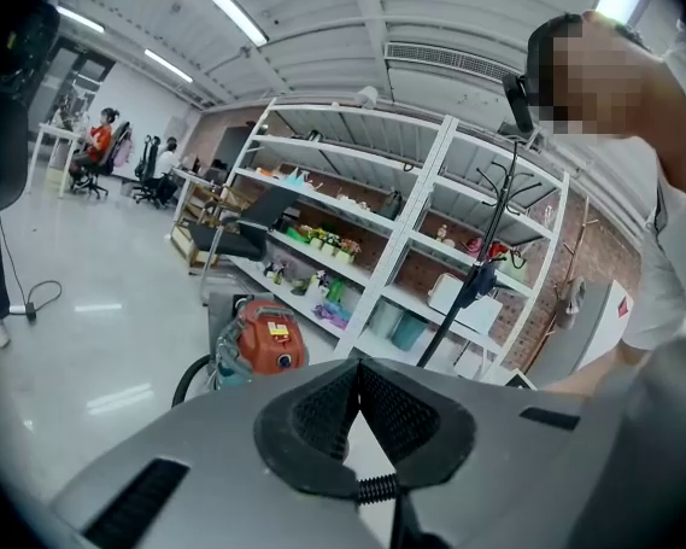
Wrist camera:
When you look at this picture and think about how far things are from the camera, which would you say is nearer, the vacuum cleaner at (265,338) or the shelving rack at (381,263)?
the vacuum cleaner
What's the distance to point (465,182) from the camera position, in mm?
approx. 1477 mm
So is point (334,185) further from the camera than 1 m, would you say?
yes
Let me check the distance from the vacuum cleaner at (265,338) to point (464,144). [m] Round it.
approx. 1.73 m
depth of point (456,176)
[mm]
approx. 1501 mm
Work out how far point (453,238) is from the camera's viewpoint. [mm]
approx. 1588 mm
